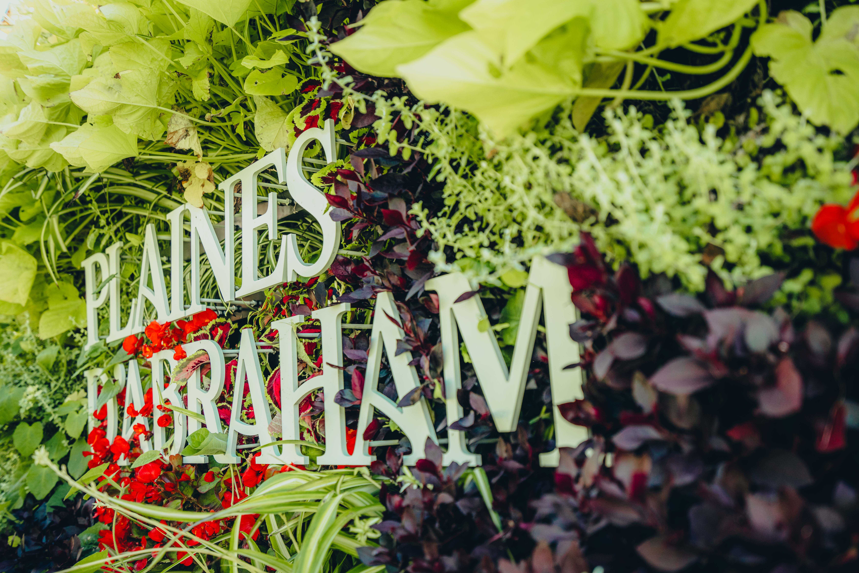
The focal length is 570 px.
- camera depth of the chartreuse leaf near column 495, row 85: 418 mm
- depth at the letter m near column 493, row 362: 590 mm
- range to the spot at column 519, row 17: 393 mm
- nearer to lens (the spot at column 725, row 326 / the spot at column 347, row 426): The spot at column 725, row 326
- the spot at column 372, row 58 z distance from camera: 510 mm
